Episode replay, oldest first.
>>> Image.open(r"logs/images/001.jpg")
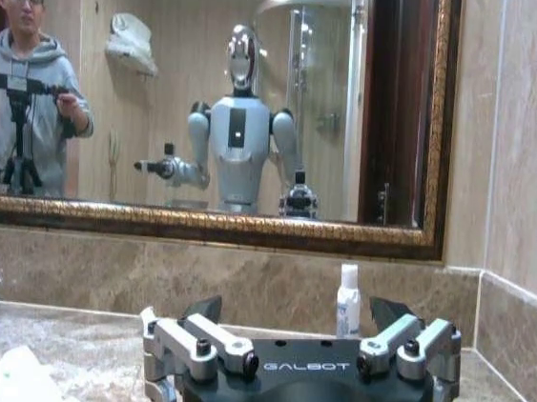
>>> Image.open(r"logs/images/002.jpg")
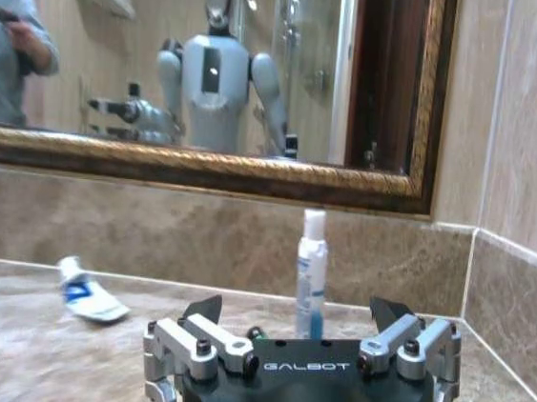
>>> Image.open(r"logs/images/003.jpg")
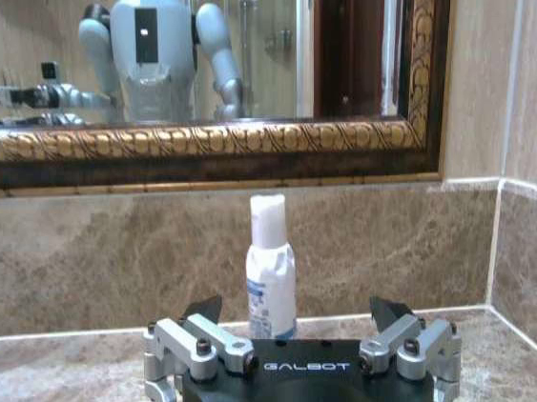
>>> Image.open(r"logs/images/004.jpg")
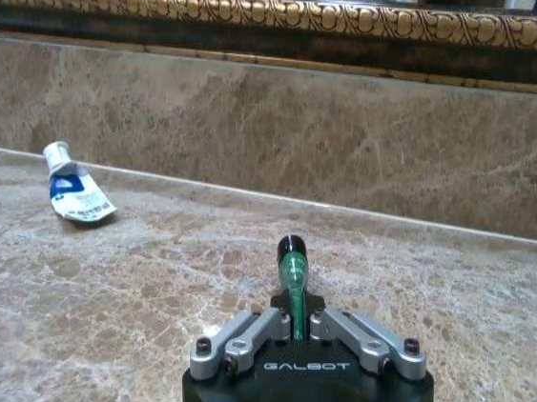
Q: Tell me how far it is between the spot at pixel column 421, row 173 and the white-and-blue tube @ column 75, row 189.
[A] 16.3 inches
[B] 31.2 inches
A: A
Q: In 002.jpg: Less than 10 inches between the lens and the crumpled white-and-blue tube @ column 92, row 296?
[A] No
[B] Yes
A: A
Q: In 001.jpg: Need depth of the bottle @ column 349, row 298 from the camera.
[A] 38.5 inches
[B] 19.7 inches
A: B
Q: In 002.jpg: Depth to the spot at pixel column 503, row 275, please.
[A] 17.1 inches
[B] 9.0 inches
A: A
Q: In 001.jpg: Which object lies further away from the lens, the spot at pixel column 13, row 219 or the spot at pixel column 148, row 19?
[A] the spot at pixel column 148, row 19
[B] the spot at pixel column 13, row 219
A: A
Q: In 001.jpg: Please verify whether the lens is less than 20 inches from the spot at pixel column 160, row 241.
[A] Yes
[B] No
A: B
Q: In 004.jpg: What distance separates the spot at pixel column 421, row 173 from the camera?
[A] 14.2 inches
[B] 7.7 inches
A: A
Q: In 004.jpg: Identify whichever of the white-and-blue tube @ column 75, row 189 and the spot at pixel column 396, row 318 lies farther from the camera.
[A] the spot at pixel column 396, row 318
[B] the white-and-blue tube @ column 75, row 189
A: B
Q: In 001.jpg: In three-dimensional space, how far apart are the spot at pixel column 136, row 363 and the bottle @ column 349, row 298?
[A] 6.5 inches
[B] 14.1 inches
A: B
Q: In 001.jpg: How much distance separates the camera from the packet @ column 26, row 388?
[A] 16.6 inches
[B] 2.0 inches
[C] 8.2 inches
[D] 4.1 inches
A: A
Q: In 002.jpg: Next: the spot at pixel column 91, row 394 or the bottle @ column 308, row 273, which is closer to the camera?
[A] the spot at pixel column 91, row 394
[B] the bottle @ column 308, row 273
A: A
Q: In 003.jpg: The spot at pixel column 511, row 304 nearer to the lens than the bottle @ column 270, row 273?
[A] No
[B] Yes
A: A
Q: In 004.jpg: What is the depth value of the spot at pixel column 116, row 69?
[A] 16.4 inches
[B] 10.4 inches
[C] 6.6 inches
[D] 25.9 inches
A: A
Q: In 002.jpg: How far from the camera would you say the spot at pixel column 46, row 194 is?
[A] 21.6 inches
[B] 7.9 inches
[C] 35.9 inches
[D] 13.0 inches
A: A
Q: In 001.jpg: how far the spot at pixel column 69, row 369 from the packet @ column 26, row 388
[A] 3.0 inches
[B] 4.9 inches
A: A
